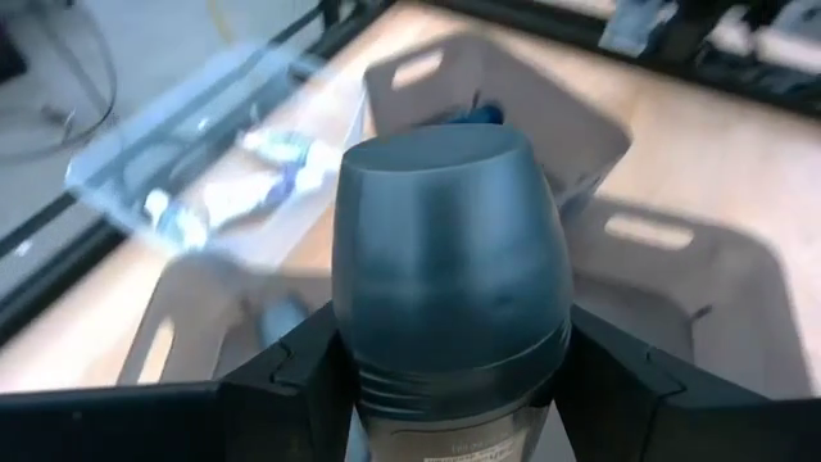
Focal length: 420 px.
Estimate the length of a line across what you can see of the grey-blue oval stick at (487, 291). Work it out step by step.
True size ~ 4.7 cm
Endpoints: (332, 291), (571, 291)
Size in the image = 571 - 332 = 239 px
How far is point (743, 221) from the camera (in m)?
0.377
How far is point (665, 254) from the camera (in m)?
0.299
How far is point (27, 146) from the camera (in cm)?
162.7
